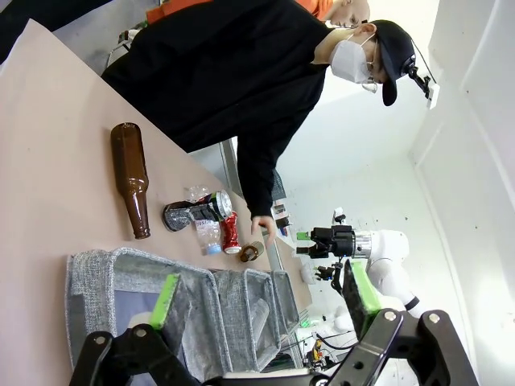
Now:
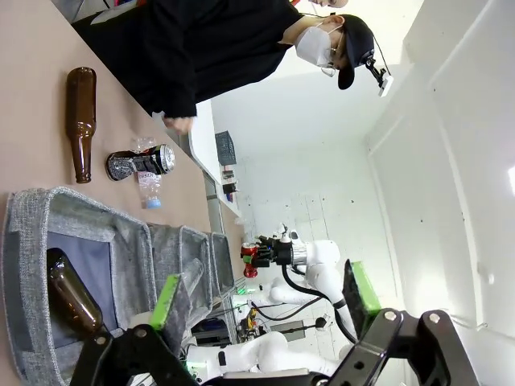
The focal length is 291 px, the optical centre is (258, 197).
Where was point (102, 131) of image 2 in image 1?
[155, 184]
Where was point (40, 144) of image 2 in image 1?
[94, 204]
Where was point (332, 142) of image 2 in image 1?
[377, 162]
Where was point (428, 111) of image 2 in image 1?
[466, 114]
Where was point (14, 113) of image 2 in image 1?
[62, 176]
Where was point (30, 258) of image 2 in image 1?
[97, 320]
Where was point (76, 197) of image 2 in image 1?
[140, 255]
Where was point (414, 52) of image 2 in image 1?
[440, 57]
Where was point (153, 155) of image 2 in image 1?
[209, 203]
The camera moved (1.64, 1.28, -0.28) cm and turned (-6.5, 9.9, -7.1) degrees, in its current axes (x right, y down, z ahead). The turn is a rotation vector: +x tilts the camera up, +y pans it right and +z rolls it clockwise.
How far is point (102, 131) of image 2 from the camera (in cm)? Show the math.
Same point in image 1: (155, 184)
Lens distortion: too large to triangulate
Estimated depth: about 51.6 cm
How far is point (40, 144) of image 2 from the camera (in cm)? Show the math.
Same point in image 1: (94, 204)
Lens distortion: too large to triangulate
Estimated depth: about 32.8 cm
